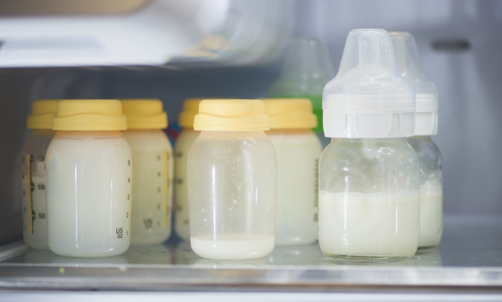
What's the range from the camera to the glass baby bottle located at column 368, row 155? The depth is 57.8cm.
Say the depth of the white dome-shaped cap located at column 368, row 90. Roughly 56.8cm from the viewpoint.
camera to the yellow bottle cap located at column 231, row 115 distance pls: I'd say 56.5cm.
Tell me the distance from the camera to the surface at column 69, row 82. 71.8cm, roughly.
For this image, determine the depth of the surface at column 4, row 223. Depth: 64.6cm.
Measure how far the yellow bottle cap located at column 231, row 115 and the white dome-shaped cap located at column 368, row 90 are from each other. roughly 9.3cm
